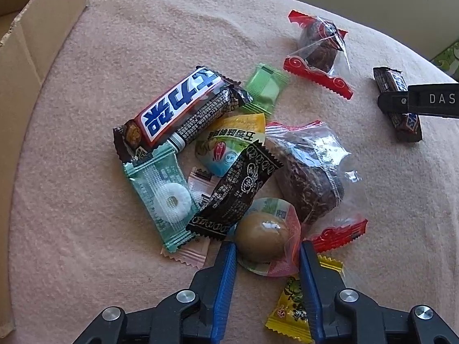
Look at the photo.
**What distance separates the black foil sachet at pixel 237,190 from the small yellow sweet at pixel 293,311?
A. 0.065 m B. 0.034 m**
A

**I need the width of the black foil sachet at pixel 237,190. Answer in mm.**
19 mm.

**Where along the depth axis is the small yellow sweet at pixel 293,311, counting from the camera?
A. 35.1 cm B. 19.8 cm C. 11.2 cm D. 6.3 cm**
C

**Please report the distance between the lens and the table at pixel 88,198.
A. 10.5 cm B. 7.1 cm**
A

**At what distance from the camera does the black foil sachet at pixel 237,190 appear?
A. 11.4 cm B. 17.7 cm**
A

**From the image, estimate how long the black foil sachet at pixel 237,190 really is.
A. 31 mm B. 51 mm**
B

